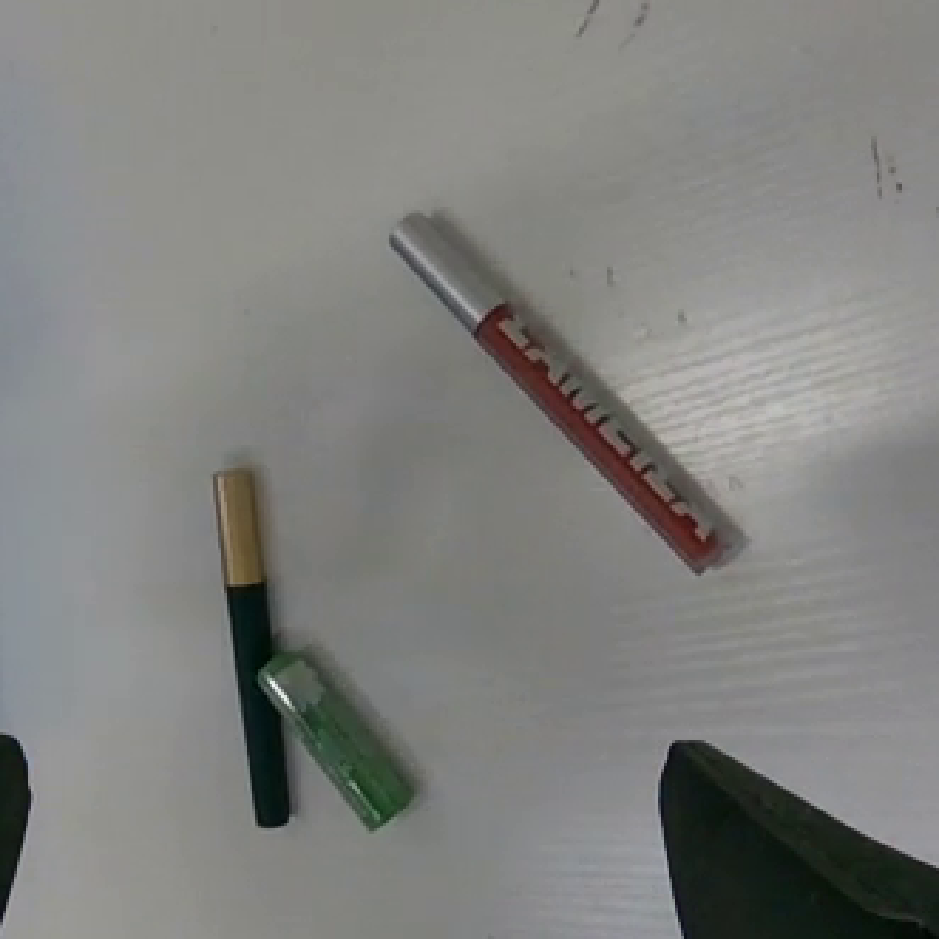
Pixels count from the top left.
Input: What's the horizontal offset of the dark pencil at (234, 486) from the tool tip in this view?
Output: left: 1.8 inches
Input: Relative to my fingertips, how far to the side is the green balm stick at (336, 733)?
Output: left: 0.4 inches
Input: Would a 3.7 inches advance of the TCP along its approach vector fall short of the dark pencil at (234, 486)?
Output: yes
Input: How far must the jaws travel forward to reach the level of the green balm stick at (336, 733)?
Output: 5.2 inches
